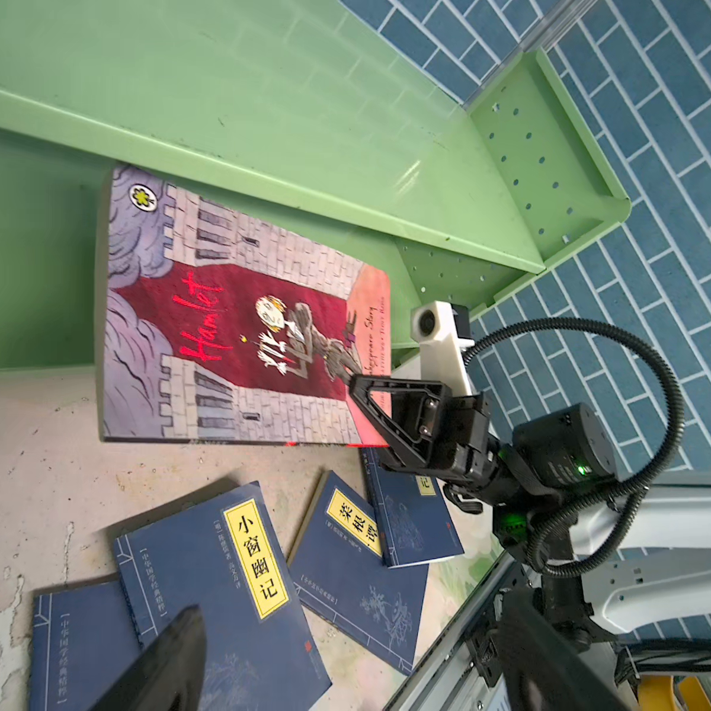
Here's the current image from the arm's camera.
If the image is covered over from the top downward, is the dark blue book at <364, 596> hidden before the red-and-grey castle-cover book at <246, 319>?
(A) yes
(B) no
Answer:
B
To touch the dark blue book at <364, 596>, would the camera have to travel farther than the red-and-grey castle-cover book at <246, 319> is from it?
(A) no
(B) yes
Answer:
B
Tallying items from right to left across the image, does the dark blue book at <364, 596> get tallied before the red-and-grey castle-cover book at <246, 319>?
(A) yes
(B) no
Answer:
A
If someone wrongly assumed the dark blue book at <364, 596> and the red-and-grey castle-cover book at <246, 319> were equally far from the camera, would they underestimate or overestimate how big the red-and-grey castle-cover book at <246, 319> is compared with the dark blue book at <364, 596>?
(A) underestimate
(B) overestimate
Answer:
B
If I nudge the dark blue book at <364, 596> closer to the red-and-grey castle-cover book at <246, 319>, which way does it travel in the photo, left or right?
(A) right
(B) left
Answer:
B
